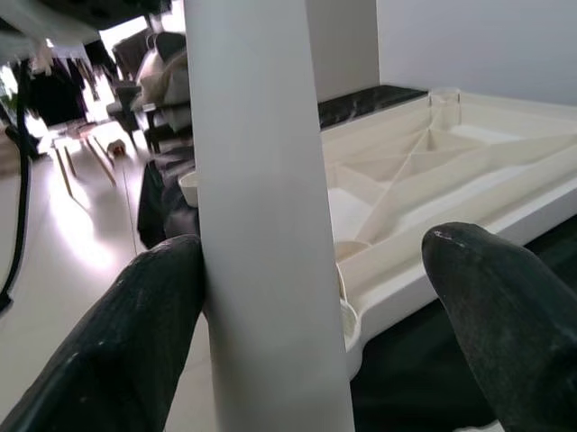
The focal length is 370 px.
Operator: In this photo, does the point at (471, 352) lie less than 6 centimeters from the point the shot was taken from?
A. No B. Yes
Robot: A
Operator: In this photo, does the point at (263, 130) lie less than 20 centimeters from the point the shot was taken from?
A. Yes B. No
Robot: A
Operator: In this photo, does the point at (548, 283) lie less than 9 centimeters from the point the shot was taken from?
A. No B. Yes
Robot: B
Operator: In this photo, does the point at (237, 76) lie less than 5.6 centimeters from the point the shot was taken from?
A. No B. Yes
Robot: A
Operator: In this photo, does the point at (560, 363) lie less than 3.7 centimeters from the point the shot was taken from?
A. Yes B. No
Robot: B
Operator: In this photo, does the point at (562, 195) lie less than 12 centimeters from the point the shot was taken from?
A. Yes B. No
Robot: B
